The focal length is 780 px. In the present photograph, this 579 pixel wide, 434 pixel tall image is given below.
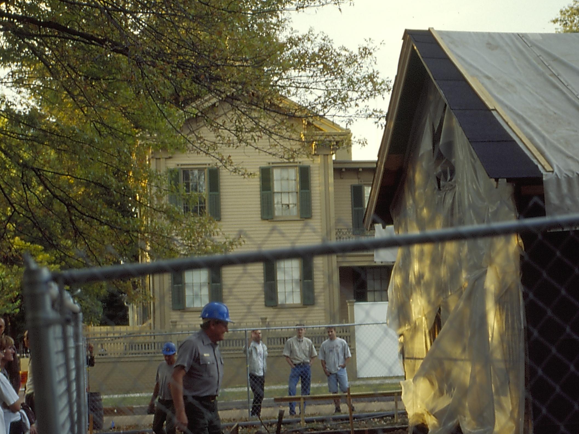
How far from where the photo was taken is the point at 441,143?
9.53 meters

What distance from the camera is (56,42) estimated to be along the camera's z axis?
13.0 meters

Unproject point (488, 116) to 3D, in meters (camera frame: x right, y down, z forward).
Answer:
(2.02, -1.02, 8.00)

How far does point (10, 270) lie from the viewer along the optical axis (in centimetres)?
1606

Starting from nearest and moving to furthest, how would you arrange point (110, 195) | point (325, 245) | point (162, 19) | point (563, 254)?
point (325, 245) → point (563, 254) → point (162, 19) → point (110, 195)

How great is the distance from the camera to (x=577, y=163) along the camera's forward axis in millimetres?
7246

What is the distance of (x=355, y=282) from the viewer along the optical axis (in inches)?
1187

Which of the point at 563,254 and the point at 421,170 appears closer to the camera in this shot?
the point at 563,254

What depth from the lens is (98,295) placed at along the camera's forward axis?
2253 cm

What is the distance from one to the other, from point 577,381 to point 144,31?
769cm

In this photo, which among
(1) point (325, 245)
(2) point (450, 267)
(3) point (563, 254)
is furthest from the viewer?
(2) point (450, 267)

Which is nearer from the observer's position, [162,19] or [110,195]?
[162,19]

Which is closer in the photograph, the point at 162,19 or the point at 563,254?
the point at 563,254

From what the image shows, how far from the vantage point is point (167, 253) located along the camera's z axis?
46.4 feet

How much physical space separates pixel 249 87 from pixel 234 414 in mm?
8515

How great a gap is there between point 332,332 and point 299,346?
98 cm

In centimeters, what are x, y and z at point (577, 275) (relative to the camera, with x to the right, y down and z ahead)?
(290, 59, 786)

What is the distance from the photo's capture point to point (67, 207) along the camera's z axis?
529 inches

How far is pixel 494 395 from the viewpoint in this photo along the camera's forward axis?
7921 millimetres

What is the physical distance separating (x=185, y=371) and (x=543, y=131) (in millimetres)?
4266

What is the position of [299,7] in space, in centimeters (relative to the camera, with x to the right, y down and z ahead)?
(14, -313, 1178)

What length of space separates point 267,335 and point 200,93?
1021 cm

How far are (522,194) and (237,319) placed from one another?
13.9 metres
